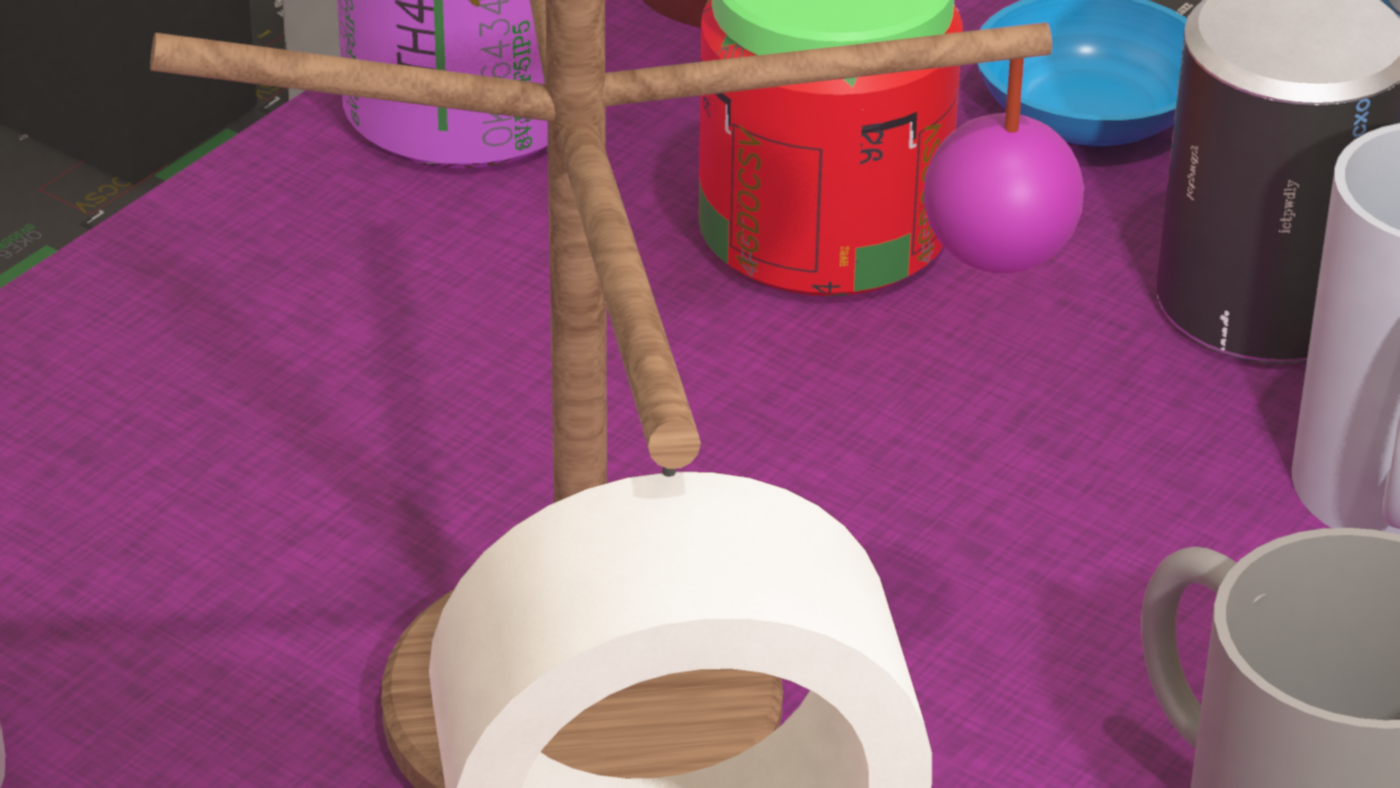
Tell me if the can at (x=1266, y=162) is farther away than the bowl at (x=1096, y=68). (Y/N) N
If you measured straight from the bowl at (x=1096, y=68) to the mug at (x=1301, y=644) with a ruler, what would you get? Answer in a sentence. It comes to 38.7 centimeters.
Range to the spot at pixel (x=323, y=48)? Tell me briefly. Close to 290.2 centimeters.
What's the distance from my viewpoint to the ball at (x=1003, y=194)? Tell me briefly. Roughly 94.6 centimeters.
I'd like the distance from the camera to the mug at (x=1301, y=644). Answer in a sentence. That's 99.7 centimeters.
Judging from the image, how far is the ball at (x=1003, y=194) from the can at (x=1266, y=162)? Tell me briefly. Roughly 22.6 centimeters.
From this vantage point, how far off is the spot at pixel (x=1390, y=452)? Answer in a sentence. The depth is 110.2 centimeters.
